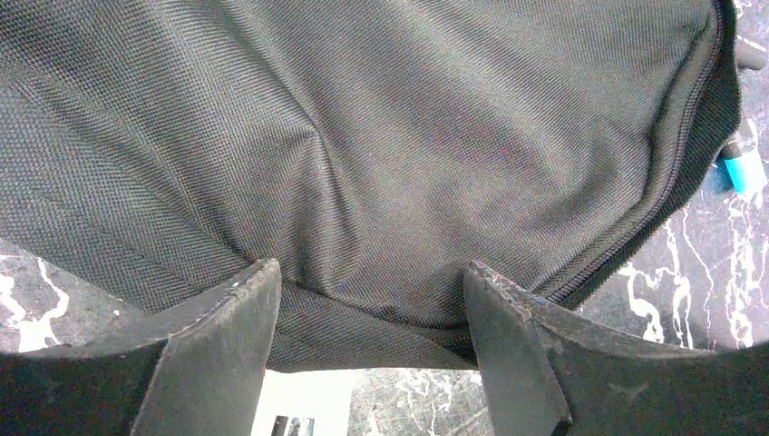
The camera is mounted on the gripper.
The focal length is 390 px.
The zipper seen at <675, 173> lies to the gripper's right.
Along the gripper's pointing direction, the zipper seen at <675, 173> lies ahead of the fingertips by 5.8 centimetres.
